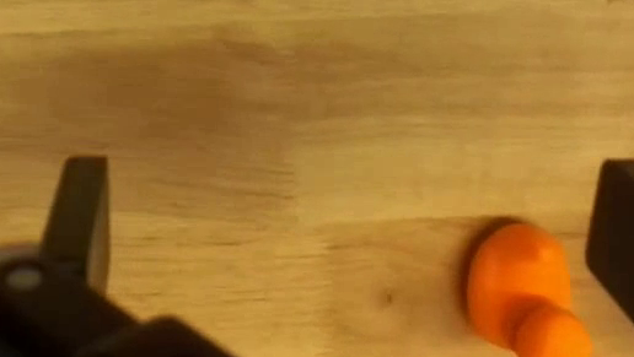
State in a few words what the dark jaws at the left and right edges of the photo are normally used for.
Gripping and holding objects
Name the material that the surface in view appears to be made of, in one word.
Wood
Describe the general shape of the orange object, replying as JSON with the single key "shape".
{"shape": "rounded"}
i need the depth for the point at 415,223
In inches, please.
13.8
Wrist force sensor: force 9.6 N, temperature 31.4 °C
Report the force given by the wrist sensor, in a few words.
9.6 N
